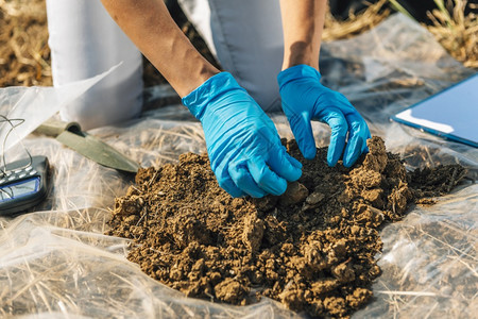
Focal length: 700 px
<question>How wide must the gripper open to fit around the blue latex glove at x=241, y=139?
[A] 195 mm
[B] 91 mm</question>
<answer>[B] 91 mm</answer>
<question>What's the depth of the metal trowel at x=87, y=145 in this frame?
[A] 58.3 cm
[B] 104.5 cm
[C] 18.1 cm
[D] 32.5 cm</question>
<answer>[B] 104.5 cm</answer>
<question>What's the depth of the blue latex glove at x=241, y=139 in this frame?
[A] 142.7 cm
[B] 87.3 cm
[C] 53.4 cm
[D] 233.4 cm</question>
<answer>[B] 87.3 cm</answer>
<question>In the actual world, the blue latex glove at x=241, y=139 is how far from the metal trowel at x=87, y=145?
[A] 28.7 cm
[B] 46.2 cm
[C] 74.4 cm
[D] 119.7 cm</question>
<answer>[A] 28.7 cm</answer>
